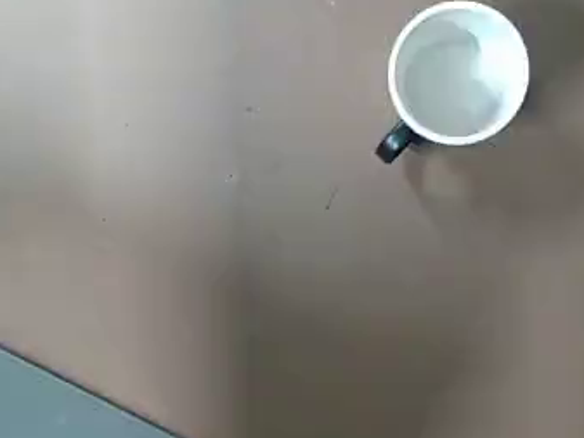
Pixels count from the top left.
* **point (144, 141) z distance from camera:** 57.8 centimeters.
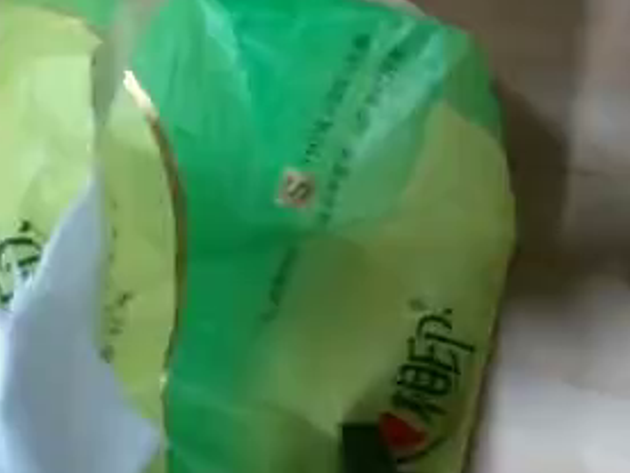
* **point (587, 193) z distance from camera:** 17.6 centimeters.
